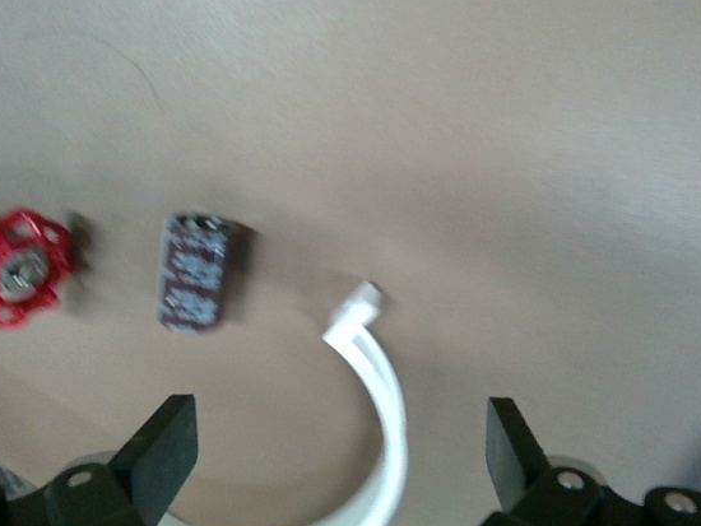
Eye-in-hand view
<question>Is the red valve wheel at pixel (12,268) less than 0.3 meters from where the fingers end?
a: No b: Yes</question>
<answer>b</answer>
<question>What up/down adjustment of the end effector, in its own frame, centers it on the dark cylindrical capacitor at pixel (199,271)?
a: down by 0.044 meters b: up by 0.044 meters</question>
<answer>b</answer>
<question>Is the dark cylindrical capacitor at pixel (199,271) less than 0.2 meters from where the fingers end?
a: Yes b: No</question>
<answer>a</answer>
